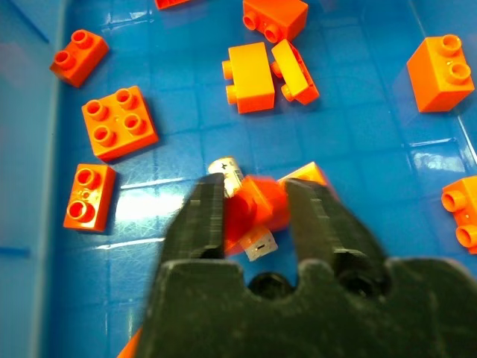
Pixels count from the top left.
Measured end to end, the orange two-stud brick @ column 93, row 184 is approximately 3.1 centimetres.
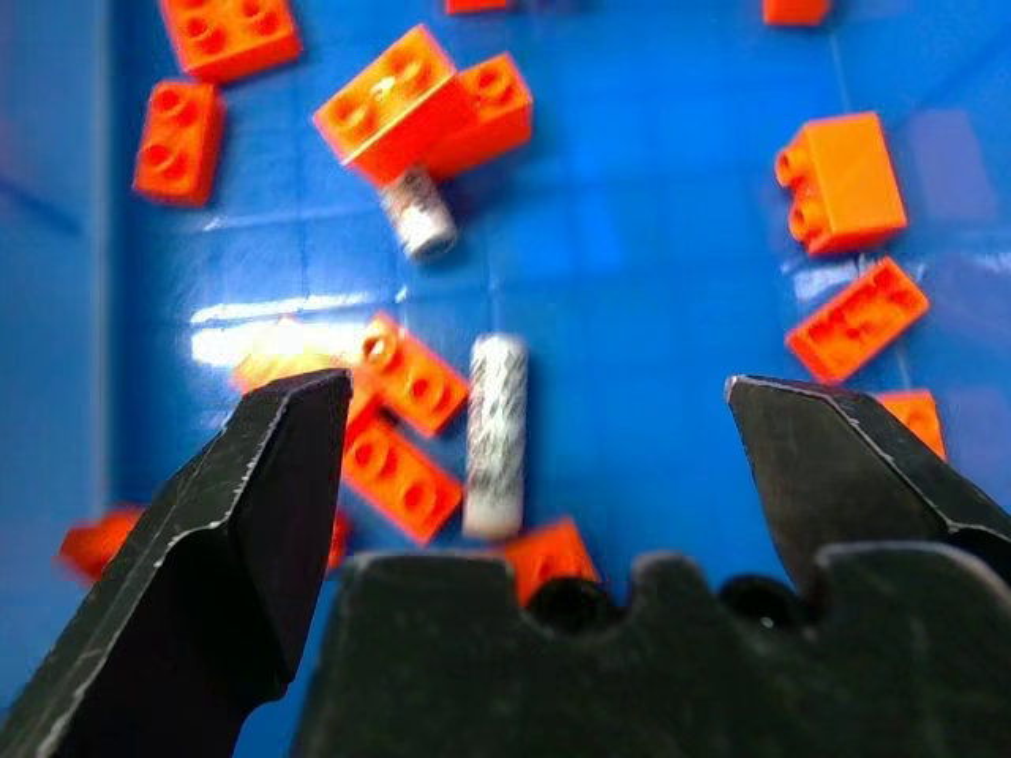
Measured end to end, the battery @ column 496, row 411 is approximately 5.0 centimetres.
